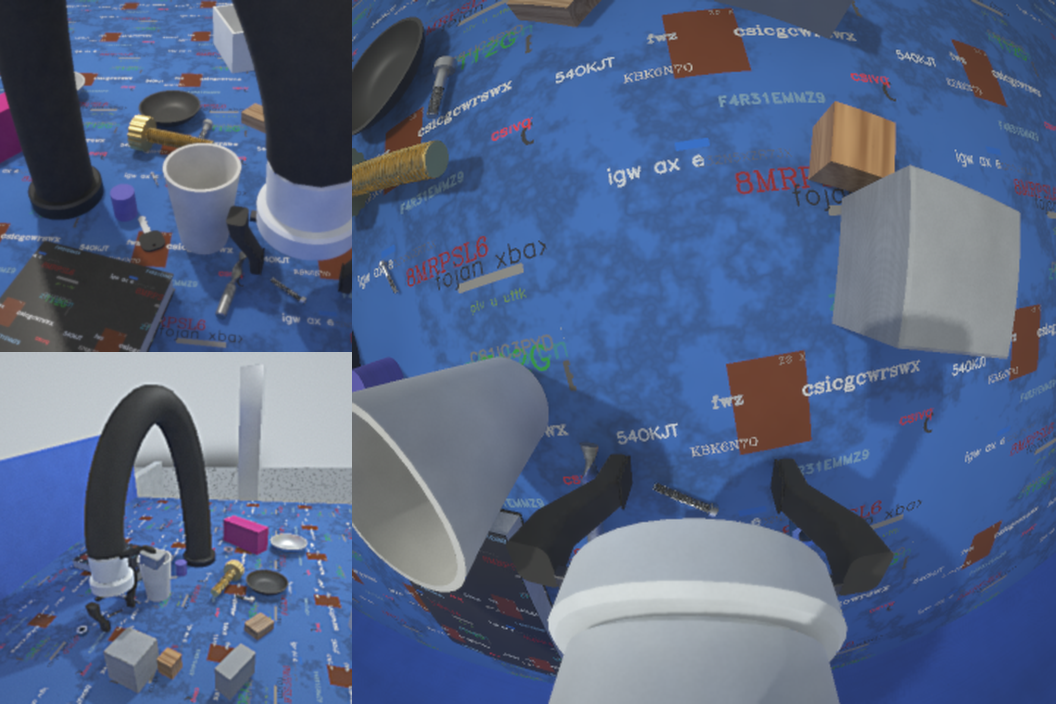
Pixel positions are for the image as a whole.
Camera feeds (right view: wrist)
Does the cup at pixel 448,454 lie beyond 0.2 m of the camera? No
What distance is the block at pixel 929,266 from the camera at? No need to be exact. Approx. 9 cm
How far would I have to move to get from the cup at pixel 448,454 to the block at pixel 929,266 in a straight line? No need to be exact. Approx. 16 cm
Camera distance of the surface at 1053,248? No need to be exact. Approx. 14 cm
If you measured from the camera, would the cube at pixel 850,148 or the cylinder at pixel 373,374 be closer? The cube
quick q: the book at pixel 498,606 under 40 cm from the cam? Yes
